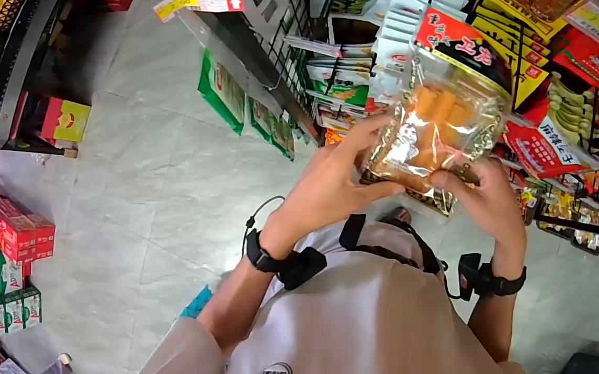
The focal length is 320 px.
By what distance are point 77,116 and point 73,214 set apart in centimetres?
69.7

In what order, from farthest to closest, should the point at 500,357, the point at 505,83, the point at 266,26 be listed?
the point at 266,26 > the point at 500,357 > the point at 505,83

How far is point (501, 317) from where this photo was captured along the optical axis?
355 mm

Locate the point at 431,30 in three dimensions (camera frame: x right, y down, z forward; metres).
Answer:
(0.145, -0.174, 0.303)

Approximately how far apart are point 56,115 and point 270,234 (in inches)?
80.67

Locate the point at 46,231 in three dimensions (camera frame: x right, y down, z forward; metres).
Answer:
(-1.939, 0.328, 1.888)

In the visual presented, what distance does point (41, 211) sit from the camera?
1919 millimetres

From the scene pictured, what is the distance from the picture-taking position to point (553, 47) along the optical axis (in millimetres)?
410

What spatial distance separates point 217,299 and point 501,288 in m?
0.385

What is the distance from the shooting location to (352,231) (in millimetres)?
523

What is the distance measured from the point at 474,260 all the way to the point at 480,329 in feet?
0.356

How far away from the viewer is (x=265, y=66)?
52.8cm

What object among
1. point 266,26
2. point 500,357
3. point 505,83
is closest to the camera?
point 505,83

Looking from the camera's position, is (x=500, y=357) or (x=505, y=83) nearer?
(x=505, y=83)

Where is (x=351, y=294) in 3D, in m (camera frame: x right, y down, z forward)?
(0.062, 0.127, 0.362)

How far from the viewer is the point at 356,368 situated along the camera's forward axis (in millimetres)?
238

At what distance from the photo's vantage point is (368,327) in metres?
0.291

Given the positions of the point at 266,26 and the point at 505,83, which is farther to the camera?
the point at 266,26

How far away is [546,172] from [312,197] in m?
0.605

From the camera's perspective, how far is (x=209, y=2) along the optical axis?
0.917 feet

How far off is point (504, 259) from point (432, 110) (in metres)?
0.210

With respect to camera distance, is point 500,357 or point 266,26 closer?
point 500,357

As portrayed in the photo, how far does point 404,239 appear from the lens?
53.0cm
